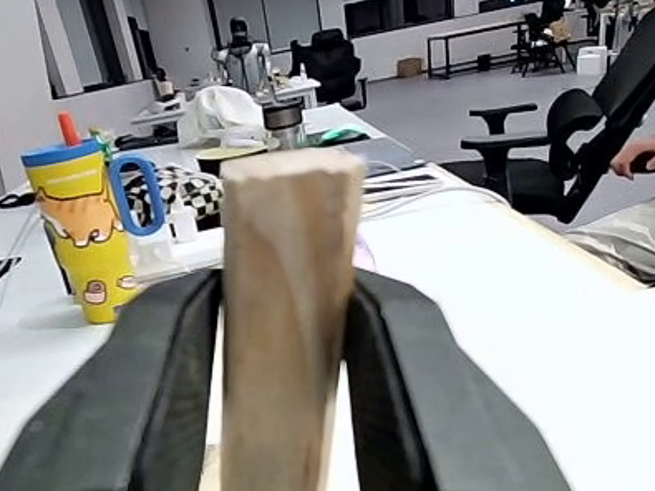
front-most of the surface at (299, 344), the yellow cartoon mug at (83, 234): The surface at (299, 344).
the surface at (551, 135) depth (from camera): 63.9 in.
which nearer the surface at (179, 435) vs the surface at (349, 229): The surface at (179, 435).
